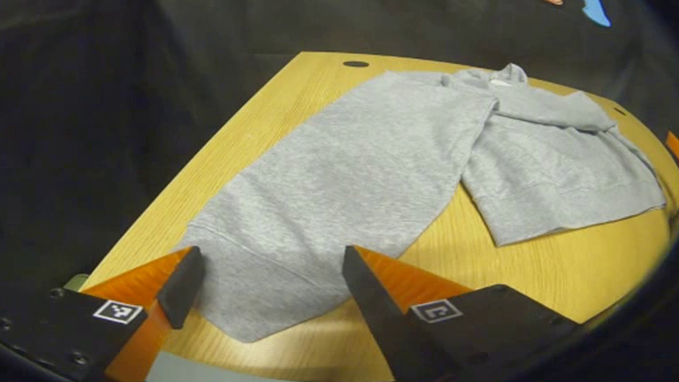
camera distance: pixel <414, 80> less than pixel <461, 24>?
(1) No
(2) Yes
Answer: 2
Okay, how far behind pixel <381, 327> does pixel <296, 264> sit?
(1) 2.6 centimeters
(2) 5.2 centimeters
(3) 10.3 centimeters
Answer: 2
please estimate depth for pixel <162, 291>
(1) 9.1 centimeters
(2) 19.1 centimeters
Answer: 1
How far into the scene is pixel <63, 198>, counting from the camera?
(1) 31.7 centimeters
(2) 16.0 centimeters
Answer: 1
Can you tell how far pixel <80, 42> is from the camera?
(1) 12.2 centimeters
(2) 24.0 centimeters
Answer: 2
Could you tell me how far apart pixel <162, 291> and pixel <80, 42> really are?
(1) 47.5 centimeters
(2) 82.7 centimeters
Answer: 1
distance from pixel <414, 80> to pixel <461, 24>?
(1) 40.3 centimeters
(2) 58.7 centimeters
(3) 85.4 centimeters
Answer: 1
